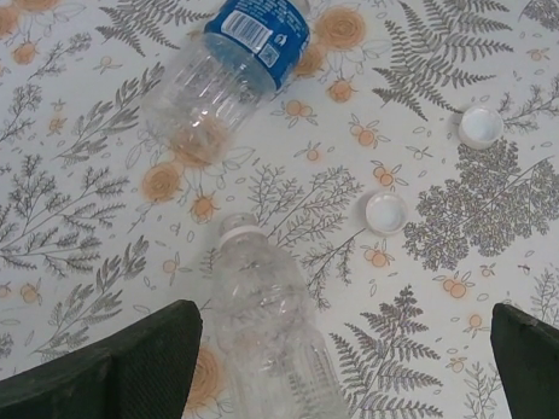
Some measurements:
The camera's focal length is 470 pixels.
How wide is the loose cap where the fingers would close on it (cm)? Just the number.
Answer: 3.3
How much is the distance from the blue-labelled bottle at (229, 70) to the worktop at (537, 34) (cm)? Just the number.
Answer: 25.0
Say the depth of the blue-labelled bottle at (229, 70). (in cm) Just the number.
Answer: 35.6
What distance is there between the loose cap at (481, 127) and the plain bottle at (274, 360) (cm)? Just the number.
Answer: 23.0
